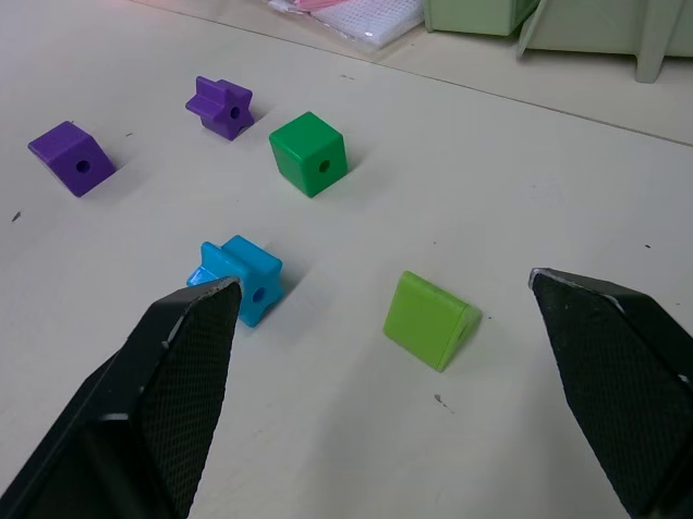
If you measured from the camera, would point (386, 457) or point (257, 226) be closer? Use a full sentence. Point (386, 457) and point (257, 226) differ in depth, and the closer of them is point (386, 457).
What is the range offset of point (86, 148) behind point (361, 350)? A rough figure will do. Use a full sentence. How much farther point (86, 148) is than point (361, 350) from the camera: 8 cm.
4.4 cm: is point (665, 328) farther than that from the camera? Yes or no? Yes
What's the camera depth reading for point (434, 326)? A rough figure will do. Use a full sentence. The picture puts point (434, 326) at a depth of 16 cm.
